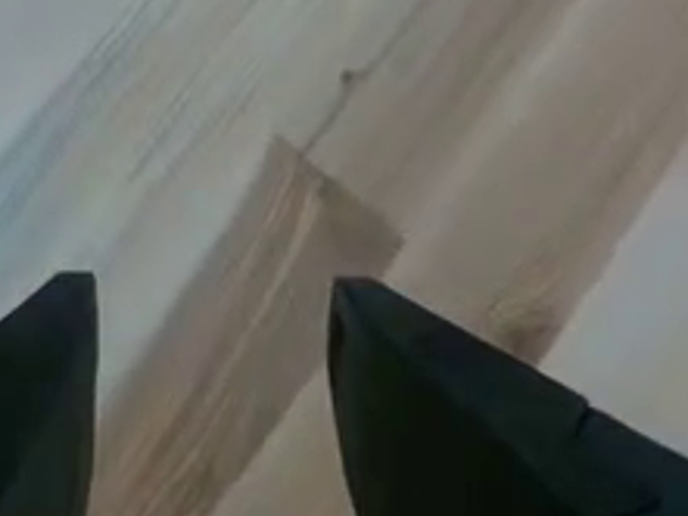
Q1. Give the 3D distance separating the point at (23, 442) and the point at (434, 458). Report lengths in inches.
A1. 1.3 inches

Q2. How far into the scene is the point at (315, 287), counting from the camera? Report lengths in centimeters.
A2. 24.5 centimeters

